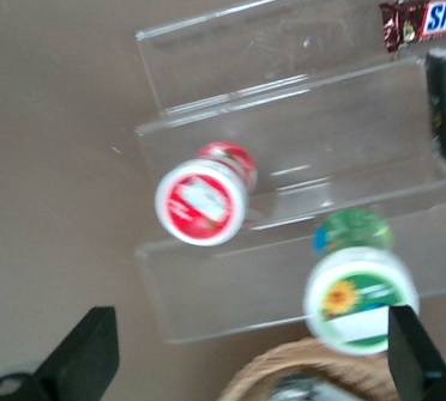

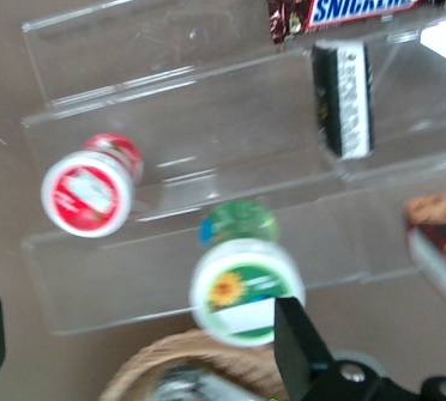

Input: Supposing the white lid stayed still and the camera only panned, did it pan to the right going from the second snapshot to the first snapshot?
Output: No.
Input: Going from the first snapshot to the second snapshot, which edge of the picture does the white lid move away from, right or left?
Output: Right.
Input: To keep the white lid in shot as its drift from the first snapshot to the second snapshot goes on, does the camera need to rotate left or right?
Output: Left.
